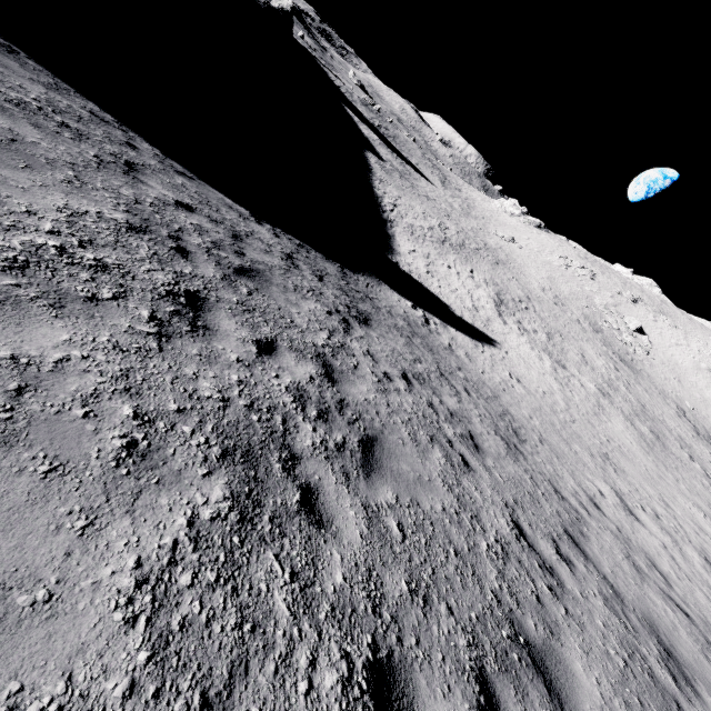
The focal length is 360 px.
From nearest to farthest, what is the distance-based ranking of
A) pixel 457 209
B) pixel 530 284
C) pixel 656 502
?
pixel 656 502
pixel 530 284
pixel 457 209

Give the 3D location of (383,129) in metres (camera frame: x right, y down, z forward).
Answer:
(5.10, -40.68, 63.97)

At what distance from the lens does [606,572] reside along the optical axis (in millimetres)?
6492

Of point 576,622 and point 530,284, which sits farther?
point 530,284

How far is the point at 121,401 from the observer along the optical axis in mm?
2545

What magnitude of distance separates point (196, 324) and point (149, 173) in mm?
4888

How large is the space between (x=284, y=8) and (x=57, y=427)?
84.7 m

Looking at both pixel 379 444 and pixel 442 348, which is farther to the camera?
pixel 442 348

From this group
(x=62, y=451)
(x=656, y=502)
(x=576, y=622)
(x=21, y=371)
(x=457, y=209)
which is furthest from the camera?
(x=457, y=209)

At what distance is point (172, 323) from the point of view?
3.69 metres

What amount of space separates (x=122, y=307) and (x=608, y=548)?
9.92 meters

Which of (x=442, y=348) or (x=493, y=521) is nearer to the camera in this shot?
(x=493, y=521)

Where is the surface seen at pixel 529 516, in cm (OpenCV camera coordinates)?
(308, 284, 629)

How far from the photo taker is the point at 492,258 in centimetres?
4112

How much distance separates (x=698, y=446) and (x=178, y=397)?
3795 cm

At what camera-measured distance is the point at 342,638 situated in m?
2.29

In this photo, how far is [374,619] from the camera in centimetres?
257

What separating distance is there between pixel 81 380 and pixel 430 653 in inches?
127

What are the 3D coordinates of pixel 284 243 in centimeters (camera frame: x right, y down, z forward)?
(-213, -337, 1073)

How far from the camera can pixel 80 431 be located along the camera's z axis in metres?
2.18

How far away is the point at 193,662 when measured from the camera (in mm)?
1698

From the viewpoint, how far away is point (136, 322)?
3.30 m

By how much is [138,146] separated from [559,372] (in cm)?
2513
